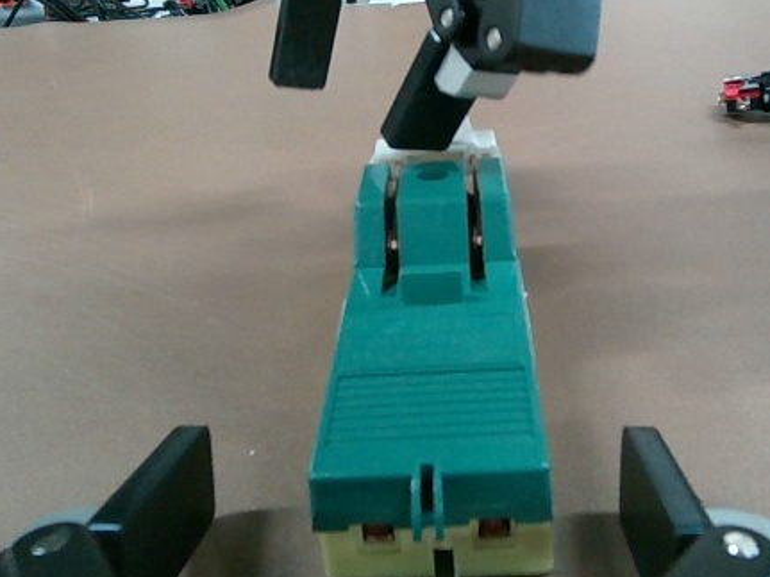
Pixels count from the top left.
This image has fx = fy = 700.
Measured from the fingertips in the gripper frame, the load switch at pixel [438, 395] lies 0.2 inches to the right, 1.1 inches up and 1.0 inches back.
